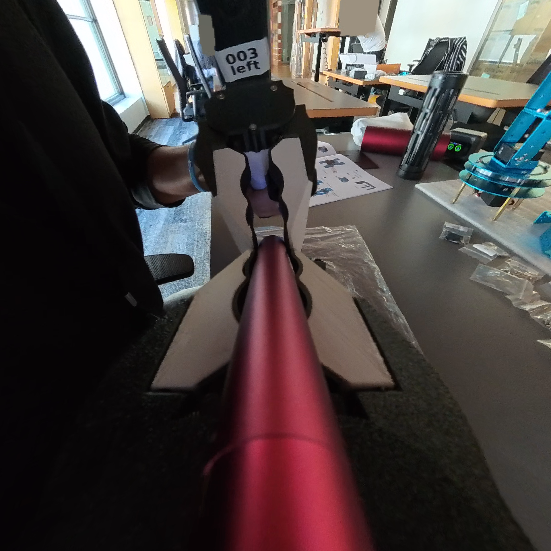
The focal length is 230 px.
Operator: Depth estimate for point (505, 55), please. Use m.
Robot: 3.441
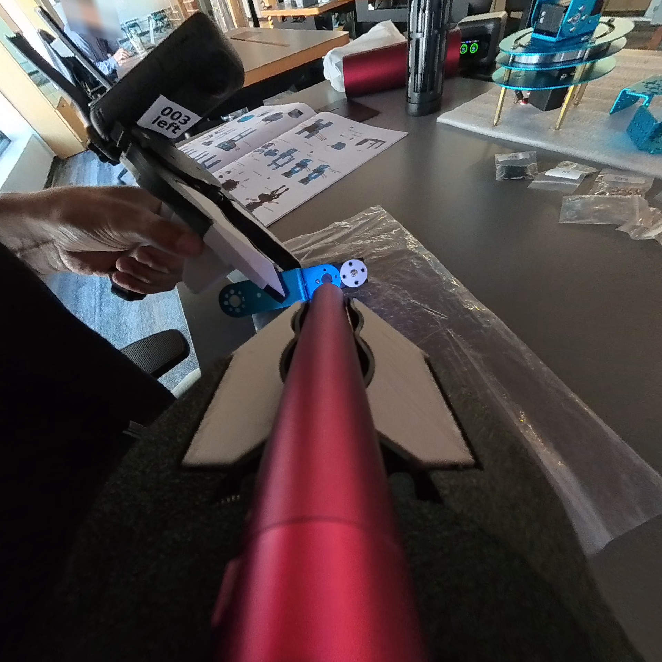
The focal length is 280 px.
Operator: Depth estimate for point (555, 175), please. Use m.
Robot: 0.276
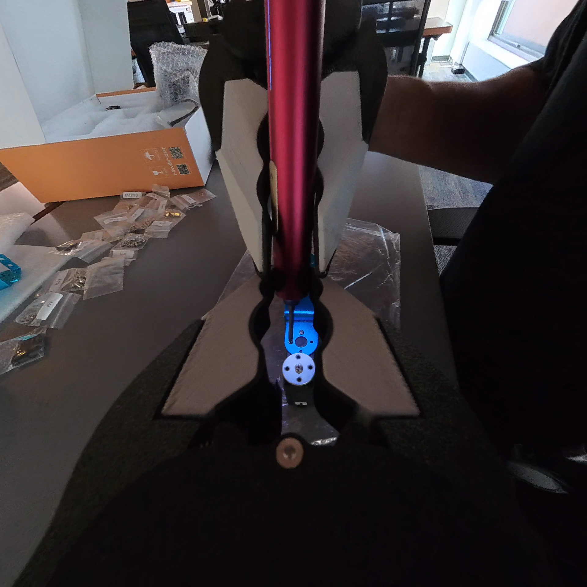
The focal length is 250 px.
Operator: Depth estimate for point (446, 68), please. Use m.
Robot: 3.968
